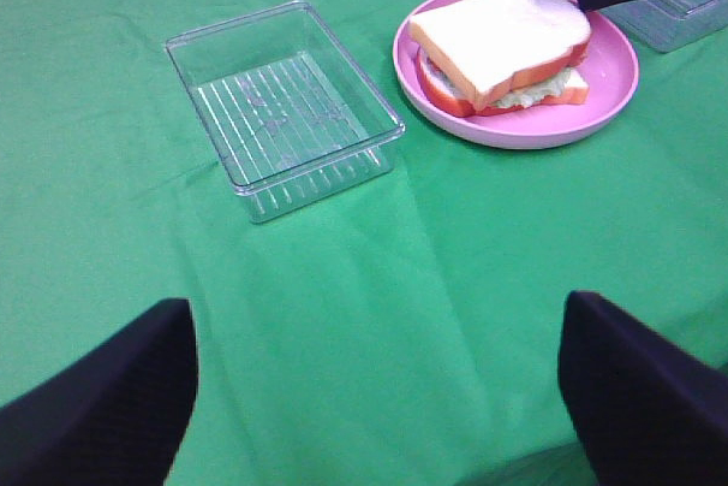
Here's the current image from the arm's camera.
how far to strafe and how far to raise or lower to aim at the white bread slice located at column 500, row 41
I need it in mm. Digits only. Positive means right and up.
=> [+110, +4]
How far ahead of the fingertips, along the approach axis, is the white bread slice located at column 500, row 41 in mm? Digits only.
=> 406
